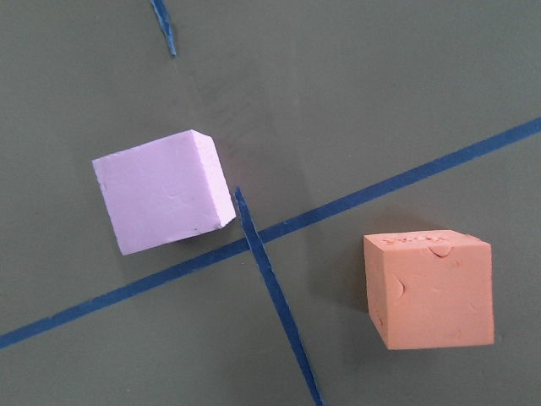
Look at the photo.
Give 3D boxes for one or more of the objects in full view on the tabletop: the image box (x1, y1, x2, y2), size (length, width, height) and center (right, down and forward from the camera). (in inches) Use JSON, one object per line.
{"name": "pink foam block", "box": [363, 230, 494, 349], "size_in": [2.3, 2.3, 2.5], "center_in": [3.7, 1.9, 9.7]}
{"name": "pink foam block", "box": [92, 130, 236, 255], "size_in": [2.5, 2.2, 2.3], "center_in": [-2.4, -0.3, 9.9]}

